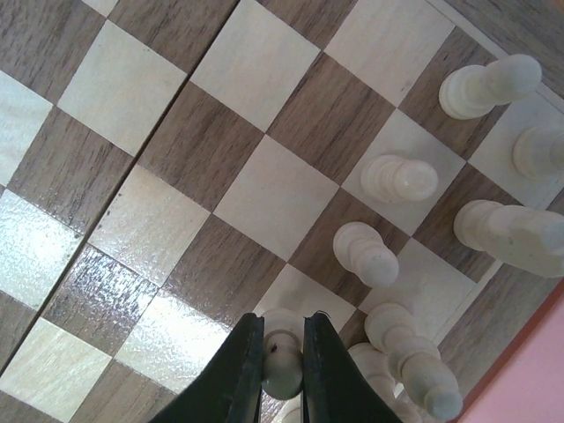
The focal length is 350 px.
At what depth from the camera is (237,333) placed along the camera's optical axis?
0.078 metres

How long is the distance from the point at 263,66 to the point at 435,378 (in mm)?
98

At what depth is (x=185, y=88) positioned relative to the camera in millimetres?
105

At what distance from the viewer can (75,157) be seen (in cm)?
10.6

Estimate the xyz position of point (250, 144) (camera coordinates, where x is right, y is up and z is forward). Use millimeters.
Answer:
(-10, 21, 109)

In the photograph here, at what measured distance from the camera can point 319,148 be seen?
4.33 inches

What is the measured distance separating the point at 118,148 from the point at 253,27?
55 millimetres

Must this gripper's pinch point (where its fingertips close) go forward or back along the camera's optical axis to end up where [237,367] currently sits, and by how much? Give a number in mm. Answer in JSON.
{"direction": "back", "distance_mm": 32}

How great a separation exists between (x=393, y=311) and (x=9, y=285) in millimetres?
126

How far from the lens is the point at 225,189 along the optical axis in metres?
0.110

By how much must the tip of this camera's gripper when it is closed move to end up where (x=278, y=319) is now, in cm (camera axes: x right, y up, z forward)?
(-0.2, 0.1, 0.8)

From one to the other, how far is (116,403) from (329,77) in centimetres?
13.2

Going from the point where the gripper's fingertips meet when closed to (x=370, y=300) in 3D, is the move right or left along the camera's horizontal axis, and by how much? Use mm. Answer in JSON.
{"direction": "right", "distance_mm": 29}

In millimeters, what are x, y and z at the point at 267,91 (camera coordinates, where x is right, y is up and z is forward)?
(-5, 37, 106)

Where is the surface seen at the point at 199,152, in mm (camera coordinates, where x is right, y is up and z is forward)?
(-26, 18, 108)

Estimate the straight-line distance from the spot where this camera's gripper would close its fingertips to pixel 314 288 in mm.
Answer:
25

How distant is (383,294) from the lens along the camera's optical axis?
11.9cm

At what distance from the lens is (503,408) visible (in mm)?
147

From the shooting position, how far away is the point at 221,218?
112 millimetres

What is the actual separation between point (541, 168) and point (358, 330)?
7.8 centimetres

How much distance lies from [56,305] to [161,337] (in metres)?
0.036

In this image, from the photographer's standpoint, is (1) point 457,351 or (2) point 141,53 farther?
(1) point 457,351

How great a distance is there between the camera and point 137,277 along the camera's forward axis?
4.45 inches
